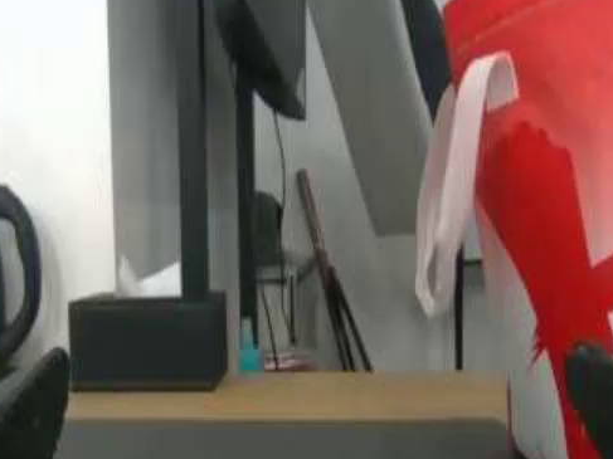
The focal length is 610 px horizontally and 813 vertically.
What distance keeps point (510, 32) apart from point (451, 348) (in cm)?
307.4

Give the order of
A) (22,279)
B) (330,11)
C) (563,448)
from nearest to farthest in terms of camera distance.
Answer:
(563,448), (22,279), (330,11)

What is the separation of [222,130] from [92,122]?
513mm

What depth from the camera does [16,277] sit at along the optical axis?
929 millimetres

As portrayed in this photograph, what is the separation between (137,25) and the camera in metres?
1.042

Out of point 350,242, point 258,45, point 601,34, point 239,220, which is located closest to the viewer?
point 601,34

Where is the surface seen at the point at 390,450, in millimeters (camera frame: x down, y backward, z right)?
(161, -586, 81)

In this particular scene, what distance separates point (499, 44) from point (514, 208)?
0.074m

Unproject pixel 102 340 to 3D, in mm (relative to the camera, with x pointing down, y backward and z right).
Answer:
(114, -813, -277)

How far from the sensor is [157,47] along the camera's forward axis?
1136mm

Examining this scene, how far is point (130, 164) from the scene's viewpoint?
996 mm

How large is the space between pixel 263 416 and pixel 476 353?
103.37 inches

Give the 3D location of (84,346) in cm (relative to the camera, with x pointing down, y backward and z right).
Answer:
(12.1, -81.2, -30.2)

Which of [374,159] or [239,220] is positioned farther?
[374,159]

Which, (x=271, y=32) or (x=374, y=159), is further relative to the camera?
(x=374, y=159)

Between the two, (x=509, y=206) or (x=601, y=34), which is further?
(x=509, y=206)

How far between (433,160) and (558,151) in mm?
130

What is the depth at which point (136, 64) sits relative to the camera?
1035 mm

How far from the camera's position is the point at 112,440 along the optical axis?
62.6 centimetres

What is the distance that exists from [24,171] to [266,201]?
3.949ft

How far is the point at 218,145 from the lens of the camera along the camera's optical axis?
54.93 inches

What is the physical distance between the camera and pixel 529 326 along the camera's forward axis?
0.388 meters

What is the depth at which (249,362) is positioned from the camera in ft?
4.072
